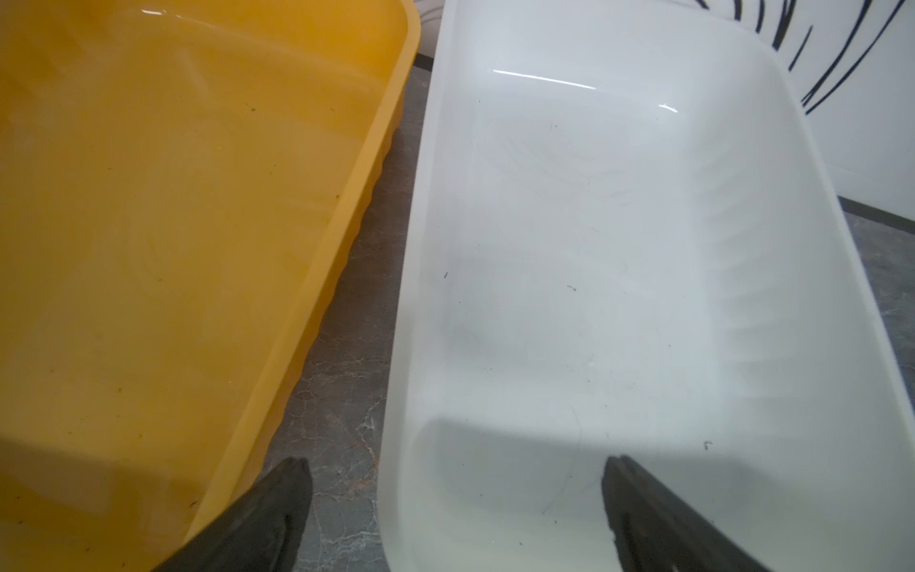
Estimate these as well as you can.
> Do I correct left or right to get aligned with the yellow tray at <198, 126>?
Left
> Up or down, going by the wrist camera, to point the end effector at the yellow tray at <198, 126>?
Up
> The yellow tray at <198, 126>: how far in front of the fingers, along the direction the hand points?
191 mm
